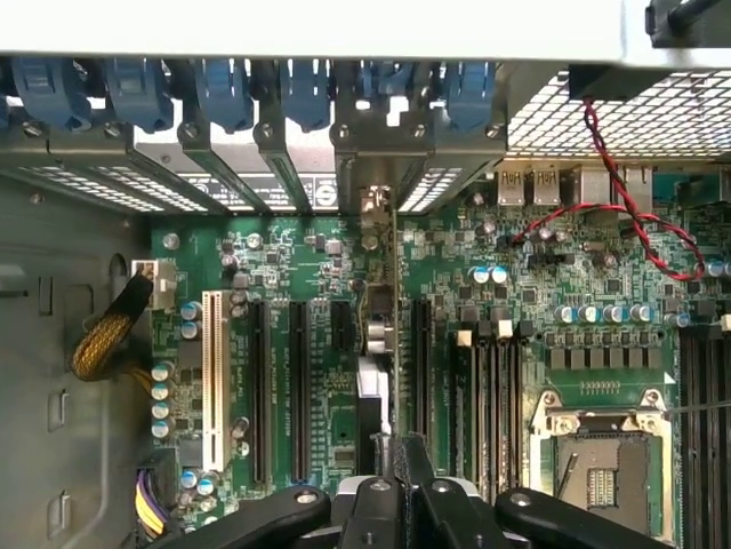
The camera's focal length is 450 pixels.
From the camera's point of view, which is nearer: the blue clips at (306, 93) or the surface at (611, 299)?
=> The blue clips at (306, 93) is closest.
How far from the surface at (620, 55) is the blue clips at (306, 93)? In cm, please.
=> Somewhere around 6.7 cm.
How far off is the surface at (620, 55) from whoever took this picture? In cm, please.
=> Around 8.3 cm.
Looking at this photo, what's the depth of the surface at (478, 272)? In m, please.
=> Roughly 0.227 m from the viewpoint.
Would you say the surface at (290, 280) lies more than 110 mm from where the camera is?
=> yep
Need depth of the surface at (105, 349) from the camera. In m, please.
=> That's 0.159 m.
